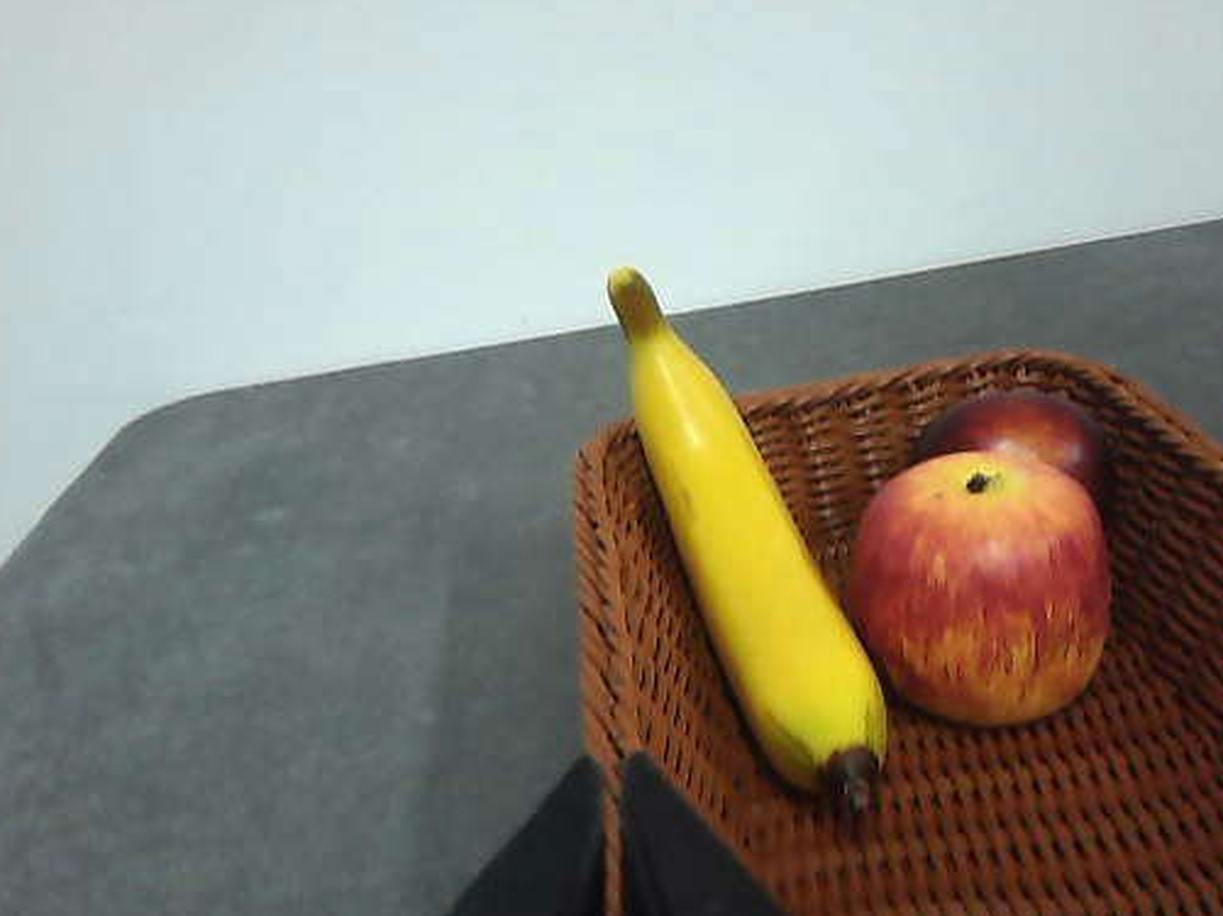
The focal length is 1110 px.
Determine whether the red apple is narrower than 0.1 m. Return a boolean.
True
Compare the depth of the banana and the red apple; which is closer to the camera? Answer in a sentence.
Of the banana and the red apple, nearest the camera position is the red apple.
